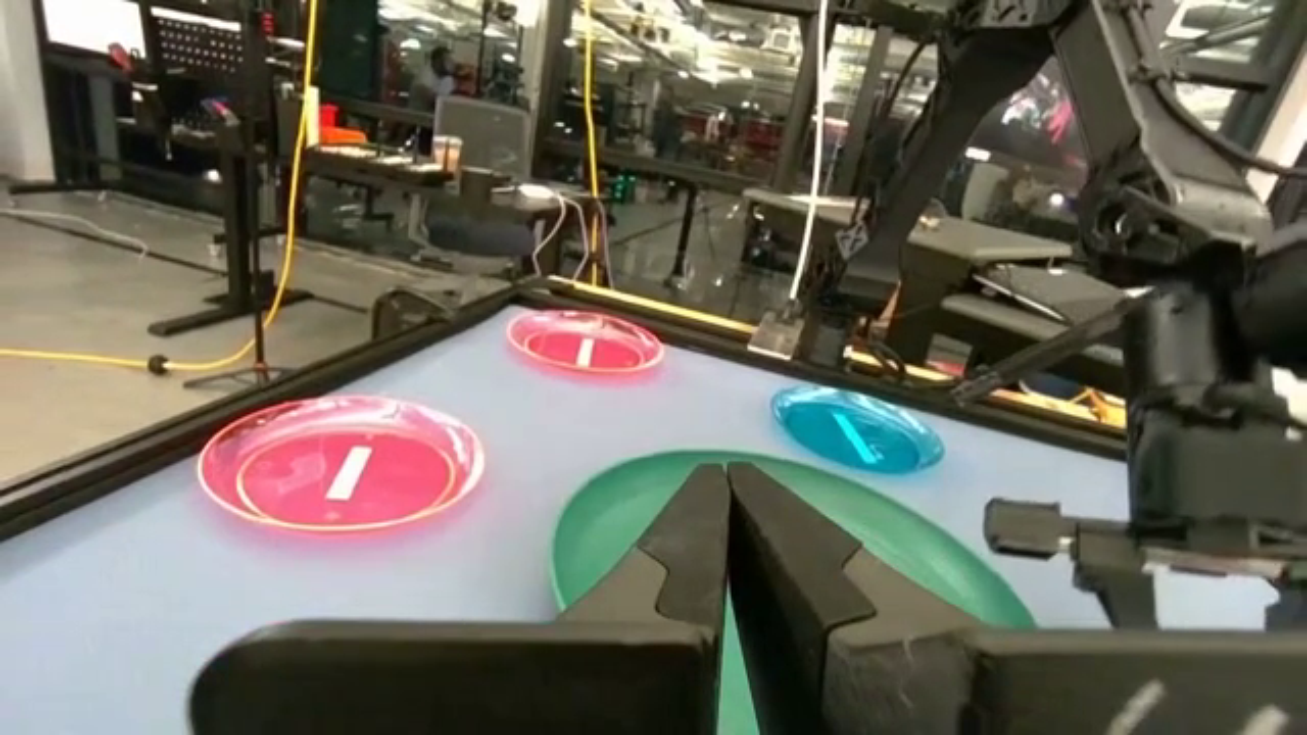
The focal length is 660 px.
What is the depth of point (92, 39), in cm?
323.7
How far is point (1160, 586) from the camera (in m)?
0.455
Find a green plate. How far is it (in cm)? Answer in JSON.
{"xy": [619, 501], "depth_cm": 42.0}
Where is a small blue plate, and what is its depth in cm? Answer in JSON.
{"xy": [854, 429], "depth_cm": 59.8}
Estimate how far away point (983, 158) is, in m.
1.073
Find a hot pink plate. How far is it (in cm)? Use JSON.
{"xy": [342, 462], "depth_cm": 40.5}
